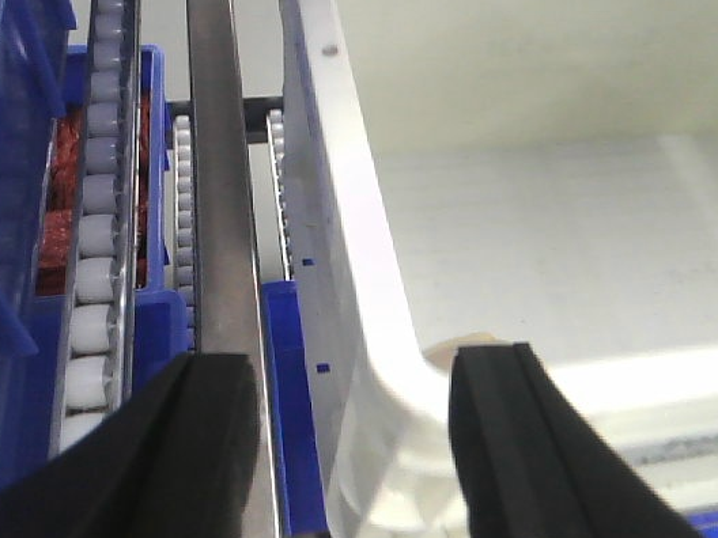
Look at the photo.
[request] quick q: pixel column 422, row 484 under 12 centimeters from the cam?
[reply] no
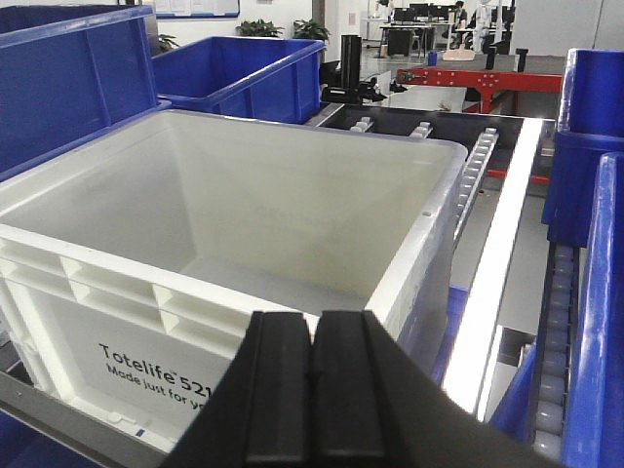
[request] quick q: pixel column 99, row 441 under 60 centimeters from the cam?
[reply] yes
